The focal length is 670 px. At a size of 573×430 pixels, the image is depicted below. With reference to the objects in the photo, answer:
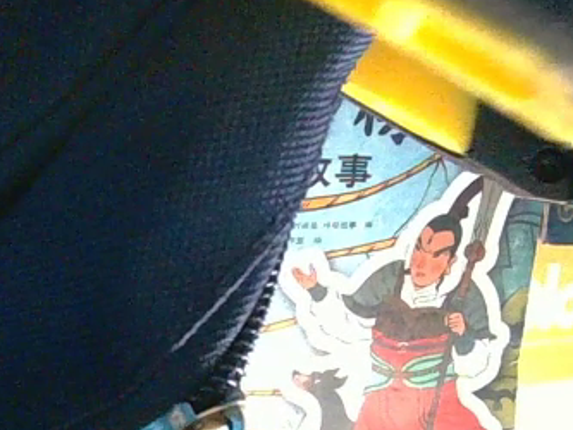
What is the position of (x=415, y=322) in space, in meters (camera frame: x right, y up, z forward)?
(0.040, -0.034, 0.217)

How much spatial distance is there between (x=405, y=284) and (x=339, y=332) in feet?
0.09

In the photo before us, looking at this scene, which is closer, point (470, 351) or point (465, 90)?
point (465, 90)

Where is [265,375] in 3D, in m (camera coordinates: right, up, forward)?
(-0.006, -0.047, 0.195)

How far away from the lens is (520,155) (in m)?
0.12

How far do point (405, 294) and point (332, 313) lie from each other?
26 millimetres

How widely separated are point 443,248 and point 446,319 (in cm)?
2.3

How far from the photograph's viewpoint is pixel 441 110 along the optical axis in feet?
0.39

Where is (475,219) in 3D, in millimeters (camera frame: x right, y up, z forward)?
(61, -2, 226)

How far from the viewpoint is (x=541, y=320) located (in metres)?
0.26

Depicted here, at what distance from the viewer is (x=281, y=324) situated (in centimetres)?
19.4

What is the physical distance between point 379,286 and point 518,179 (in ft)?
0.31

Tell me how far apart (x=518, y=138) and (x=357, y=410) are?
117mm

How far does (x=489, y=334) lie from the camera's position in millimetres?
235

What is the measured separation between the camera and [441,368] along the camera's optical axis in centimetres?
22.4

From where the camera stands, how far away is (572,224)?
254 mm

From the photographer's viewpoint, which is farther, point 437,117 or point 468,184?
point 468,184

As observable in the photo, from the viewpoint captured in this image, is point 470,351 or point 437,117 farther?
point 470,351

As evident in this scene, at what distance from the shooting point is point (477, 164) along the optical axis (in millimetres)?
121

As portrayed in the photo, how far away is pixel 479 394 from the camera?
0.23 metres
